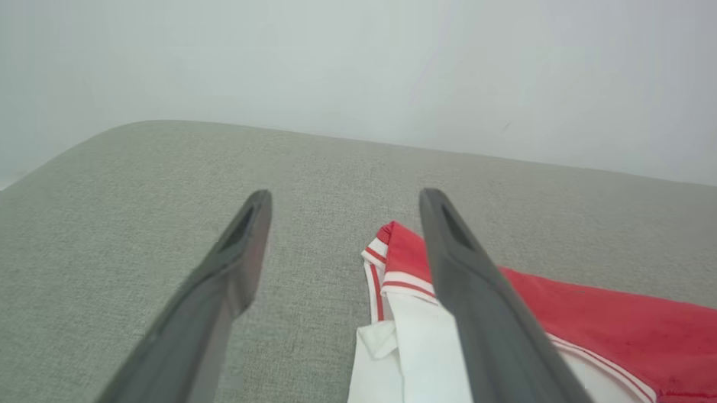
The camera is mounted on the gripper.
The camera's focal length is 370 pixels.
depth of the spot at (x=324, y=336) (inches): 9
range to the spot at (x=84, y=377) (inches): 8
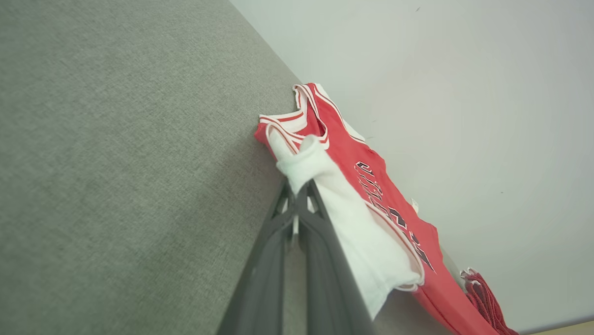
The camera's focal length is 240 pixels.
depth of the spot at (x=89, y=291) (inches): 4
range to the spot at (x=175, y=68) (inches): 8
